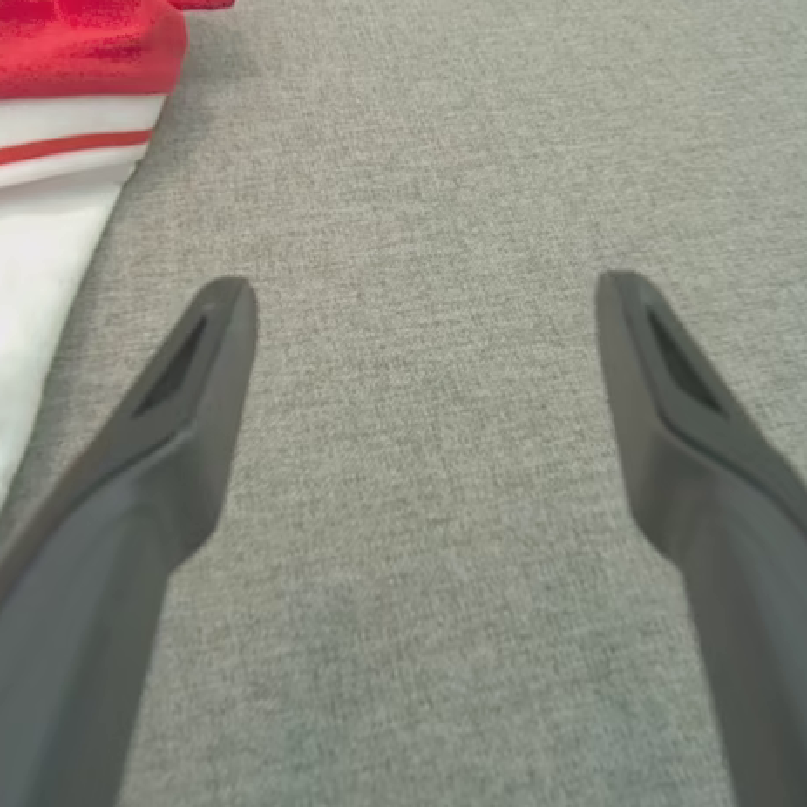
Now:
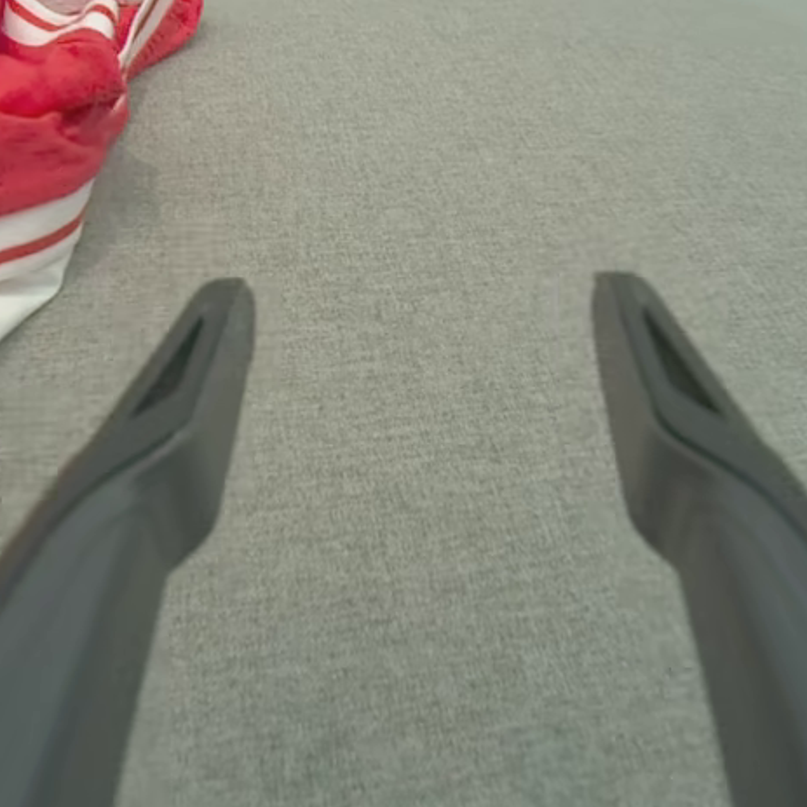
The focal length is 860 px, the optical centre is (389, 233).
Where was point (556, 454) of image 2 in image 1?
hidden
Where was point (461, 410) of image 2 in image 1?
[514, 291]
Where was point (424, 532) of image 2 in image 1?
[481, 423]
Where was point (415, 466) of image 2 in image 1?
[467, 352]
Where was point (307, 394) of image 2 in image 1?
[343, 281]
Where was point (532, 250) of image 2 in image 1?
[584, 117]
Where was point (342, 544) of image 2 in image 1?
[390, 440]
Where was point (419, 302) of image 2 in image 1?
[461, 178]
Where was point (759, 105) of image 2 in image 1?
out of view
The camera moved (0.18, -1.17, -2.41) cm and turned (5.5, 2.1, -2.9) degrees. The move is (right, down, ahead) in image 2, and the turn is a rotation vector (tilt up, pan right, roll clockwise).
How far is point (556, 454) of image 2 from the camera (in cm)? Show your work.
Same point in image 1: hidden, so can't triangulate
Estimated depth ~ 21.2 cm
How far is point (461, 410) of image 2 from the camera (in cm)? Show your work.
Same point in image 1: (514, 291)
Lens distortion: small
Corrected for the turn = (514, 291) rotated by (-5.5, -2.1, 2.9) degrees = (478, 380)
Parallax in y = 380 - 410 = -30 px
Pixels from centre = 380 - 233 = 147 px
Depth = (focal length * move down - pixels from centre * move ahead) / parallax = (860 * (-1.17) - 147 * (-2.41)) / (-30) = (-1006.2 - (-354.27)) / (-30) = -651.93 / (-30) = 21.7 cm
